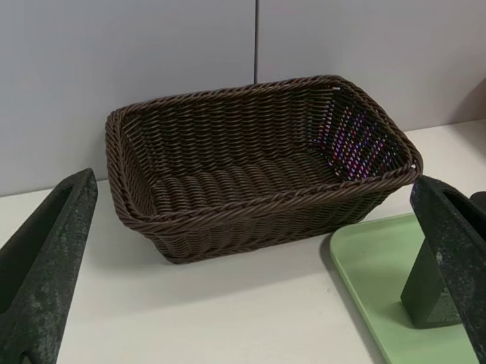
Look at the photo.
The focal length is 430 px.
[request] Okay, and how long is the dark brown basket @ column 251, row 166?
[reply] ~29.3 centimeters
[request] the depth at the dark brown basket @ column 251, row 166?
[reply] ~54.8 centimeters
